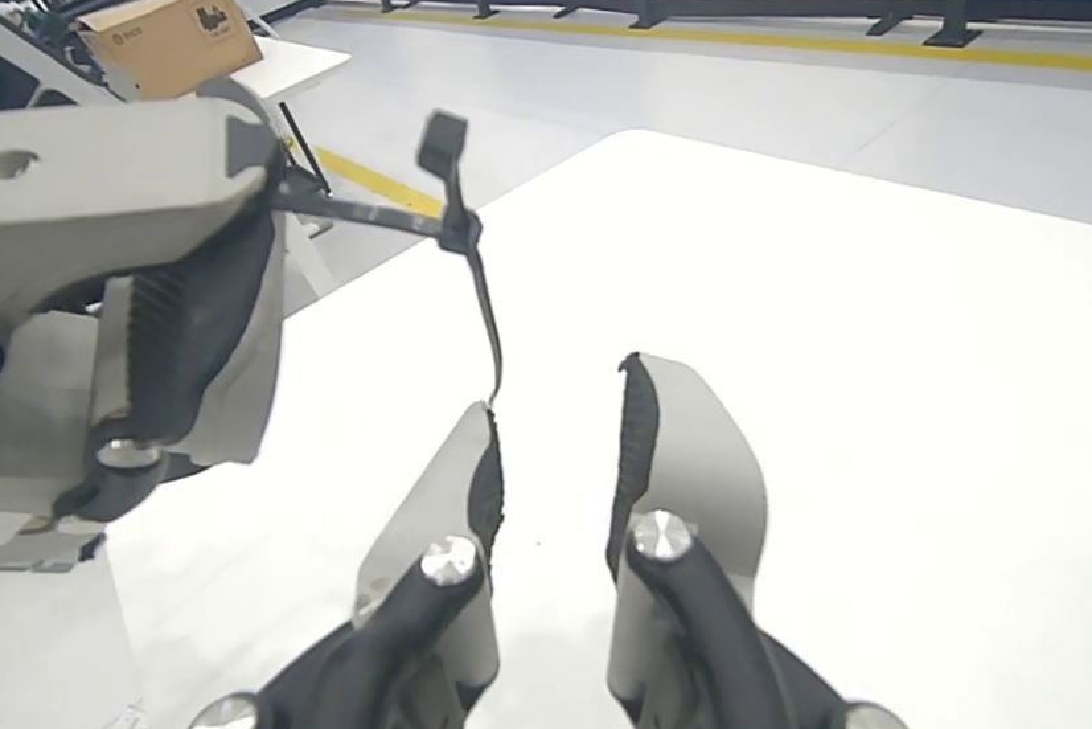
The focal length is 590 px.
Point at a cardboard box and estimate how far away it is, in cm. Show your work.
Pixel: (164, 42)
Endpoints: (104, 66), (241, 14)
Apparent size = sqrt((241 - 104)**2 + (66 - 14)**2) = 147 px
Real size ~ 32.0 cm
Depth = focal length * real size / apparent size = 590 * 32.0 / 147 = 128.4 cm
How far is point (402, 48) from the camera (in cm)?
330.0
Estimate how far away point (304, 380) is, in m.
0.43
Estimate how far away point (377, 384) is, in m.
0.41
